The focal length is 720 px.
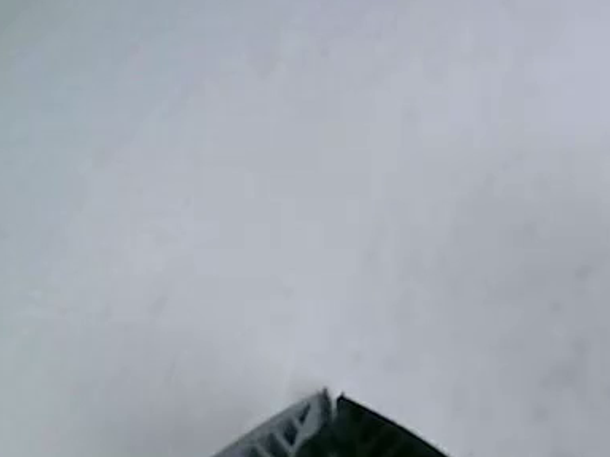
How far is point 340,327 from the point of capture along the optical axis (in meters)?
0.212

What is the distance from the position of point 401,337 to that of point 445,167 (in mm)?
61

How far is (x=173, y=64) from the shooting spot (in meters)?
0.290

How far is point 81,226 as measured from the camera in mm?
256

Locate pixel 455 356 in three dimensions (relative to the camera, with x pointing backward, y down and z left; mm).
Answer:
(-198, 36, -42)

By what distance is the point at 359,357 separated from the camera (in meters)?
0.205

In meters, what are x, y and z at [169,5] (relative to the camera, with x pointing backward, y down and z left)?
(-0.309, -0.092, 0.056)

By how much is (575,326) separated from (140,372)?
0.128 m

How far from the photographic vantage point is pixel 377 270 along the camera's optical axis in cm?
21.9

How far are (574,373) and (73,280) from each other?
6.31 inches

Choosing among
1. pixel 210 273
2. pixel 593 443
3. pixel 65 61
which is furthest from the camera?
pixel 65 61

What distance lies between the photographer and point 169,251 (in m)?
0.242

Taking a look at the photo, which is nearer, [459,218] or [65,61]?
[459,218]

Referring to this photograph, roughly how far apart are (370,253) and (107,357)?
0.087 meters

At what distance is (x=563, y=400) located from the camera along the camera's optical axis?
0.185 metres

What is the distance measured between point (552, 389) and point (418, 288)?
0.158ft

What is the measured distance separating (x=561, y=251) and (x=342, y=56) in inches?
4.42

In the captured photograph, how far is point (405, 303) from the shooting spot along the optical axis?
0.211m

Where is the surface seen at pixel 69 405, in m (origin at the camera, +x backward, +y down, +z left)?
(-0.220, 0.053, 0.070)

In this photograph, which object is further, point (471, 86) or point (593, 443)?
point (471, 86)

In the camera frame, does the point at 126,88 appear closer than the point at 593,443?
No

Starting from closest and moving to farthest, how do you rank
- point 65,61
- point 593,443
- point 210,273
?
point 593,443 < point 210,273 < point 65,61

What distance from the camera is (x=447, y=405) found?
19.1 centimetres
